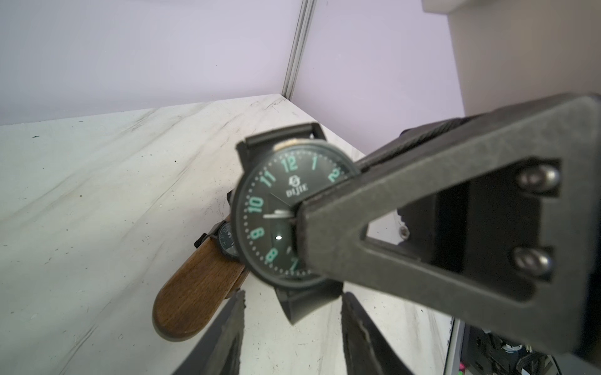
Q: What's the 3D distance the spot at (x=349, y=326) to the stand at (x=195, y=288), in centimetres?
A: Approximately 15.8 centimetres.
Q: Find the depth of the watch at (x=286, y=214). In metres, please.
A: The watch at (x=286, y=214) sits about 0.057 metres away.
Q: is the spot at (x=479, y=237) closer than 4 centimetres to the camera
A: No
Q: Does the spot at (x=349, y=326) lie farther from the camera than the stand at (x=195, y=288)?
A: No
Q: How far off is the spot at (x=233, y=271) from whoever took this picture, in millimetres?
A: Roughly 214 millimetres from the viewpoint.
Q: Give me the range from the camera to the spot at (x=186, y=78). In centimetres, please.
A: Around 54.0 centimetres.
